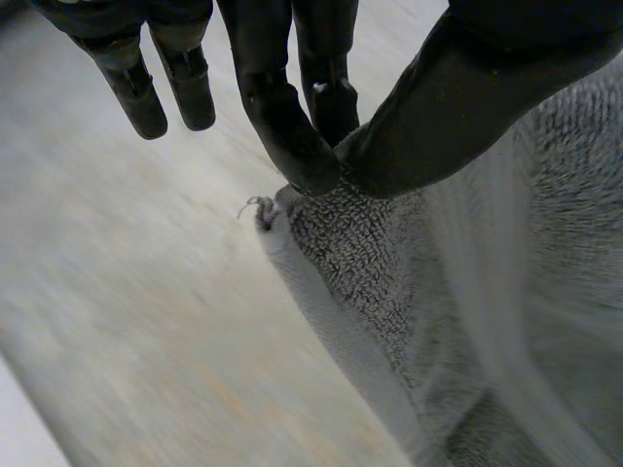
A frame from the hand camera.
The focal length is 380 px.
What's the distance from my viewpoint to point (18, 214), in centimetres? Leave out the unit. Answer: 66.8
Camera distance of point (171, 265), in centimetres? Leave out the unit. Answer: 61.7
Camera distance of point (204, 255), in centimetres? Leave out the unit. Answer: 61.4
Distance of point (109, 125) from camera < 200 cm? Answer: Yep
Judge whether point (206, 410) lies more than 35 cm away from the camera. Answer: Yep
